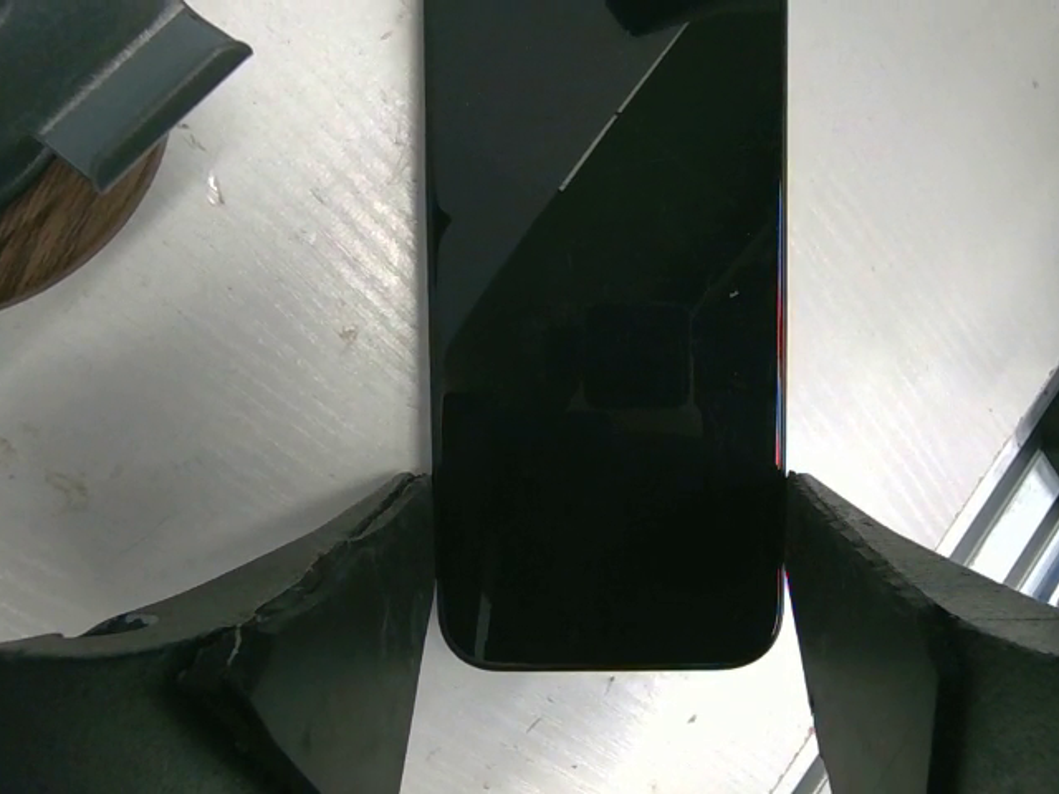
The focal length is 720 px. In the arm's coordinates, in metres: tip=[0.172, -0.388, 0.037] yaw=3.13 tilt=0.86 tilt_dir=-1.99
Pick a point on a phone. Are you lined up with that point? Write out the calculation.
Phone: pixel (608, 106)
Going straight down, the gripper lands at: (612, 492)
Gap right in the image: about -0.002 m
Gap up in the image: about 0.077 m
Image right, in the arm's axes = (cos(yaw), sin(yaw)) = (cos(3.13), sin(3.13)) = (-1.000, 0.012)
Image up, in the arm's axes = (-sin(yaw), cos(yaw)) = (-0.012, -1.000)
Move = gap right * image right + gap up * image up = -0.002 * (-1.000, 0.012) + 0.077 * (-0.012, -1.000) = (0.001, -0.077) m
New position = tip + move = (0.172, -0.388) + (0.001, -0.077) = (0.173, -0.465) m
Length of the move = sqrt(0.001^2 + (-0.077)^2) = 0.077 m
Lined up (within 0.02 m)? 0.077 >= 0.02, so no
